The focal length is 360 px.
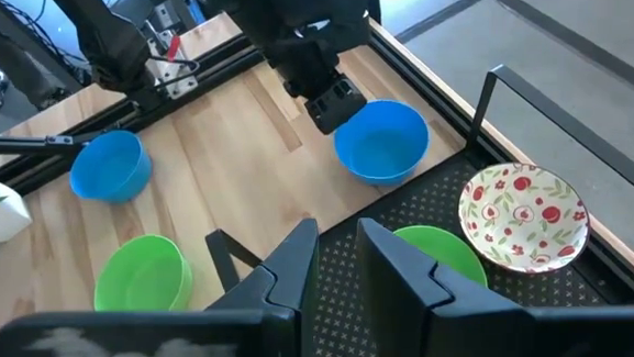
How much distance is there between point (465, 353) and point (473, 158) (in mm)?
439

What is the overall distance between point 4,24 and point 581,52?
88.68 inches

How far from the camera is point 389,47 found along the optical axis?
573 millimetres

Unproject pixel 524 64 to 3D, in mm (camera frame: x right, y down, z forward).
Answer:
(886, -488, 1529)

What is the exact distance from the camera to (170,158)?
0.563m

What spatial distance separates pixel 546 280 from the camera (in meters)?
0.373

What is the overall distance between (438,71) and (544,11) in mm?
596

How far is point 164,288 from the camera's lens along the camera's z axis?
0.455 metres

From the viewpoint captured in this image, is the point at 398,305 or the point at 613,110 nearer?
the point at 398,305

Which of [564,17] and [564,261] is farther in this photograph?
[564,17]

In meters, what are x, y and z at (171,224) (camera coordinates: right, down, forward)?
(-0.206, 0.065, 0.503)

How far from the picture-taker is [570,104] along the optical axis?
1.394 metres

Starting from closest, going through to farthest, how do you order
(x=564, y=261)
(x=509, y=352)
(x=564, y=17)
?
1. (x=509, y=352)
2. (x=564, y=261)
3. (x=564, y=17)

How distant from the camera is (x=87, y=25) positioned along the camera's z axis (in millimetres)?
453

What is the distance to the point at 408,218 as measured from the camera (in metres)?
0.435

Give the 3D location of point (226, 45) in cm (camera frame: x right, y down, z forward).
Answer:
(-16.2, -23.9, 64.0)

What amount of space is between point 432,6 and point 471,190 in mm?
1731

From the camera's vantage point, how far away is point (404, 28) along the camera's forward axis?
5.807 feet

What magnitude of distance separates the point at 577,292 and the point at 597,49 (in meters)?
1.594

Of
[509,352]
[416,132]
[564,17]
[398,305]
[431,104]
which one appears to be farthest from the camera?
[564,17]

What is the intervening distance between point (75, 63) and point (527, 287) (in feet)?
5.945

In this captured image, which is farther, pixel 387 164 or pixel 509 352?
pixel 387 164

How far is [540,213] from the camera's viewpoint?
1.271ft
